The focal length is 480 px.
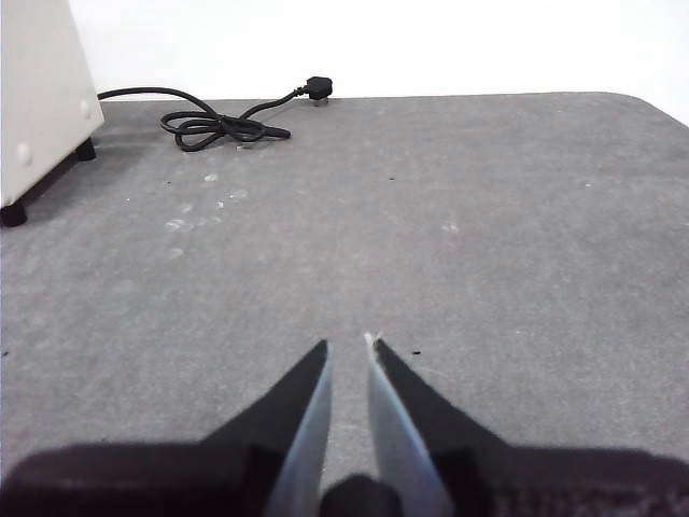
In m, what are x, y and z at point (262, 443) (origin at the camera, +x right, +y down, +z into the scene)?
(-0.014, 0.030, 0.077)

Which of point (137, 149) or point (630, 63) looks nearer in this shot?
point (137, 149)

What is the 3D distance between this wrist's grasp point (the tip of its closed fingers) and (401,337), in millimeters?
171

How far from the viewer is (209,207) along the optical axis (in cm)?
44.4

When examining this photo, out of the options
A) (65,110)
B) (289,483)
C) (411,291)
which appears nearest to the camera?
(289,483)

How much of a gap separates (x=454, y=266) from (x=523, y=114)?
1.227ft

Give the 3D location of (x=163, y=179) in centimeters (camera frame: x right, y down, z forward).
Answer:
(-19.3, -7.9, 49.4)

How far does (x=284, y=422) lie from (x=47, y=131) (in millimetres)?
467

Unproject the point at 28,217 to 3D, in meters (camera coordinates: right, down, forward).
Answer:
(-0.286, -0.035, 0.430)

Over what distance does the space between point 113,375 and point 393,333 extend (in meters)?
0.165

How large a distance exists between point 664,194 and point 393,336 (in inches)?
12.61

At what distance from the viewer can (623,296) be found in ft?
1.082

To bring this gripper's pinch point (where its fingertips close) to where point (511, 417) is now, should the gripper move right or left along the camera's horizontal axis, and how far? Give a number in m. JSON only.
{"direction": "right", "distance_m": 0.082}

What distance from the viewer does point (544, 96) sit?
713 millimetres

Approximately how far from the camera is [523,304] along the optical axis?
325 millimetres

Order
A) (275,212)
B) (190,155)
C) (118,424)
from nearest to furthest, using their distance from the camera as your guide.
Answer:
(118,424) → (275,212) → (190,155)

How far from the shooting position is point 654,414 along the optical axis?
0.252 m

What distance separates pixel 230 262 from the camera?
0.369 meters

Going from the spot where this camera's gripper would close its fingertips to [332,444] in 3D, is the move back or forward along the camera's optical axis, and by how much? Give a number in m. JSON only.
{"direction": "forward", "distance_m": 0.106}

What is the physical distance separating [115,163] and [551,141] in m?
0.489

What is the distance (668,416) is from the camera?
251 mm

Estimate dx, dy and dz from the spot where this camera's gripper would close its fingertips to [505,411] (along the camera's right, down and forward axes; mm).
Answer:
(80, 55, 120)

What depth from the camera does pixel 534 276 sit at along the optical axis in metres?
0.350

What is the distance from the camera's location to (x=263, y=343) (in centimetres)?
29.8

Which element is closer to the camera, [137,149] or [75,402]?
[75,402]

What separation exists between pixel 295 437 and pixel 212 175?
1.507 feet

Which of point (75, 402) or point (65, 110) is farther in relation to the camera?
point (65, 110)
